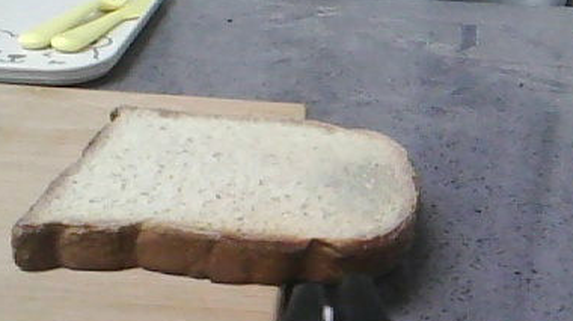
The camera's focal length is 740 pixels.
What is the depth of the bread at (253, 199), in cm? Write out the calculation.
Real span ≈ 13.4 cm
Edge pixels: (50, 186), (416, 211)
Span in pixels = √((416 - 50)² + (211 - 186)²) = 367 px
Depth = focal length · real span / span in pixels = 740 · 13.4 / 367 = 27.0 cm
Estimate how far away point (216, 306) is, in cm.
24.1
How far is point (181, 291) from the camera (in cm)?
24.8
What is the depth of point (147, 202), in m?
0.267
